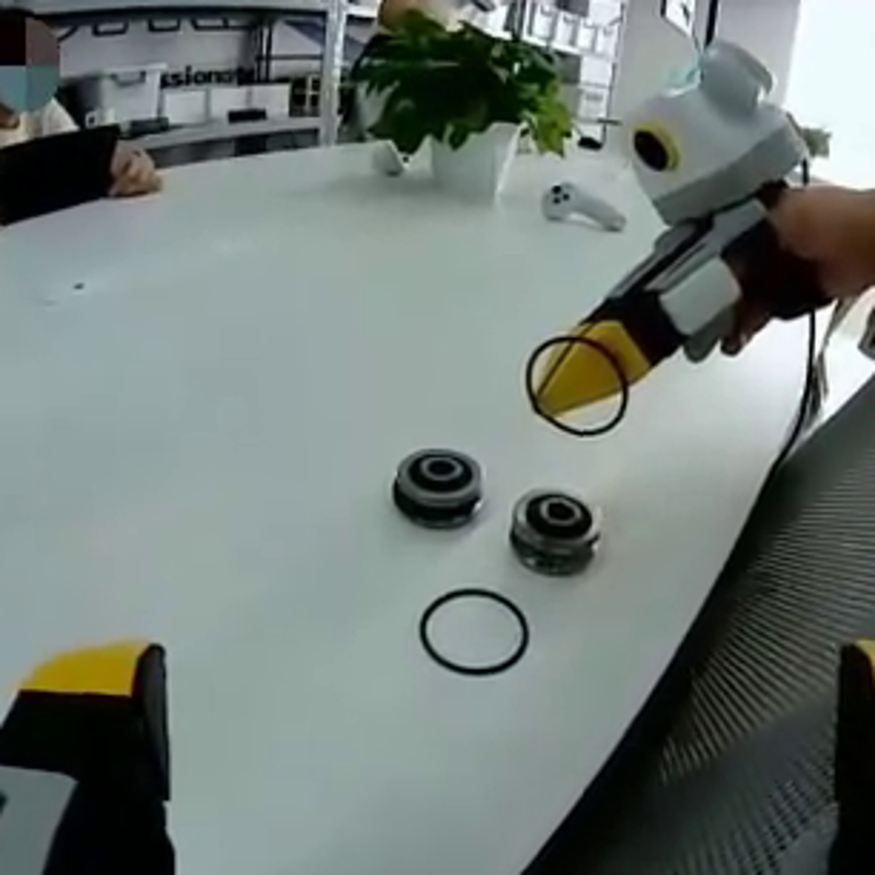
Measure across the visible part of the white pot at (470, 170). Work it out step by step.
Physical span ≈ 12.7 cm
Edge pixels: (433, 142), (507, 167)
Span in pixels = sqrt((507 - 433)^2 + (167 - 142)^2) = 78 px
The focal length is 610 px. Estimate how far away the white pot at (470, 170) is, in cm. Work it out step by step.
Distance = focal length * physical span / span in pixels = 610 * 12.7 / 78 = 99.3 cm
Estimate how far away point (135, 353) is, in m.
0.38
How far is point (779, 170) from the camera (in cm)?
25.4
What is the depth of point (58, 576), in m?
0.20
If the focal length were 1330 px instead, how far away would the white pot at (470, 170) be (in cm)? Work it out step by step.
Distance = focal length * physical span / span in pixels = 1330 * 12.7 / 78 = 216.6 cm
